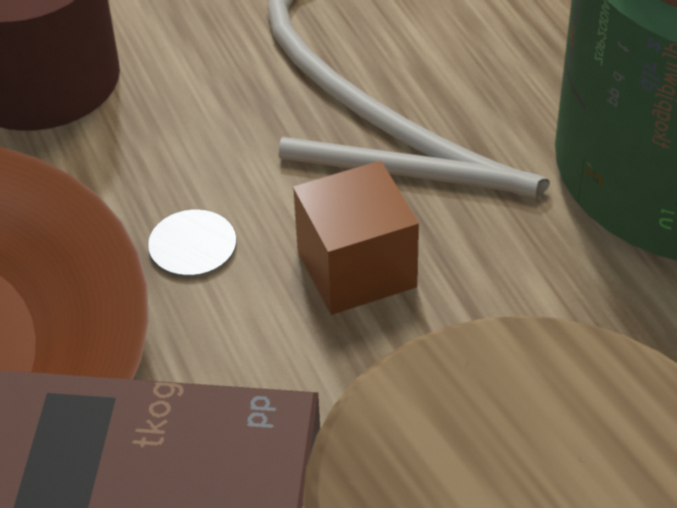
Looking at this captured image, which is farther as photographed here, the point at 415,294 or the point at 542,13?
the point at 542,13

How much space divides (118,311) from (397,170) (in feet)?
0.31

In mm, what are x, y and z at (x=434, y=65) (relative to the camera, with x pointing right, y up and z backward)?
(30, 59, -463)

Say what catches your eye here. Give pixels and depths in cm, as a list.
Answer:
- cube (356, 237): 38.1 cm

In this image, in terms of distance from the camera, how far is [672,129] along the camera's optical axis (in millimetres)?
367

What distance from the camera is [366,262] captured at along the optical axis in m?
0.39

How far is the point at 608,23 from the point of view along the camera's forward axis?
364 mm

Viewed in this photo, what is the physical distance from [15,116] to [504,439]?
285 mm

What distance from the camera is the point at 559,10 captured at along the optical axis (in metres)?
0.48

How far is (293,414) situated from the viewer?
25.9 centimetres

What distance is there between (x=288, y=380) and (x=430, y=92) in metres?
0.12

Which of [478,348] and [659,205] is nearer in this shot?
[478,348]

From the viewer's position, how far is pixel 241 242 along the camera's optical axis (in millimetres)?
415

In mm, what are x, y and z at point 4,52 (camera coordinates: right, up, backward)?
(-96, 58, -425)

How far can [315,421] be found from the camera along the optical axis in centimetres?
26.0

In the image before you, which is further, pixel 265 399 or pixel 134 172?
pixel 134 172

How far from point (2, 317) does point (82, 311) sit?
24mm

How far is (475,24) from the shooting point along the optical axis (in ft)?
1.56
